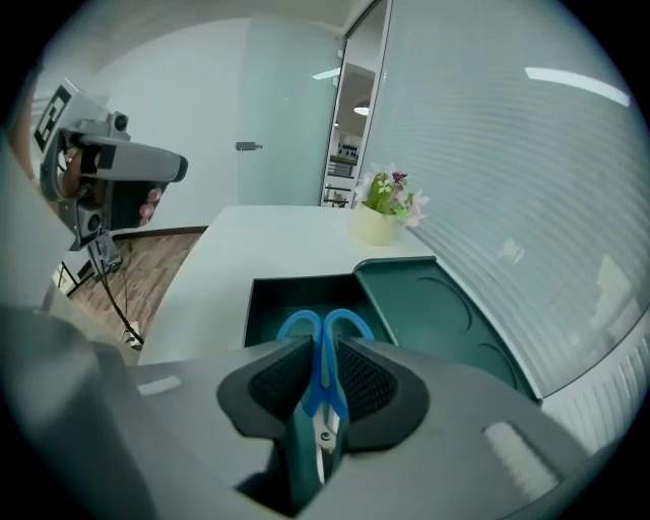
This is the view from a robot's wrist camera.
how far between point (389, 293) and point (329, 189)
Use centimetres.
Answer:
Straight line: 220.3 centimetres.
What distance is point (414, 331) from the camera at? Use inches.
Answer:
5.1 inches or so.
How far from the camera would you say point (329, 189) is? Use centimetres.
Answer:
Around 210.1 centimetres.
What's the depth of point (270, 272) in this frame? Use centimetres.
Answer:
Its depth is about 25.6 centimetres.
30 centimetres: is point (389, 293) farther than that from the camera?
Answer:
No.
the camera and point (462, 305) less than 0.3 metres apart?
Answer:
Yes.
